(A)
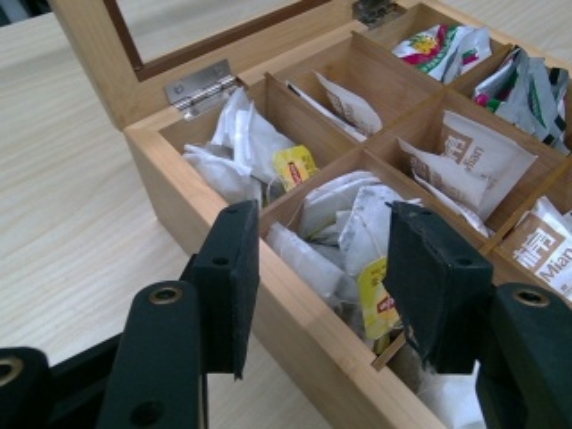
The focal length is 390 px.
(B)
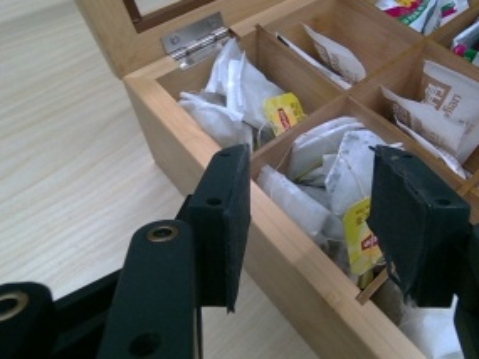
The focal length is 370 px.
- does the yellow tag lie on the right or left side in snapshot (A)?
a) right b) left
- a)
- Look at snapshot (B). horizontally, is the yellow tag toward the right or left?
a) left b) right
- b)
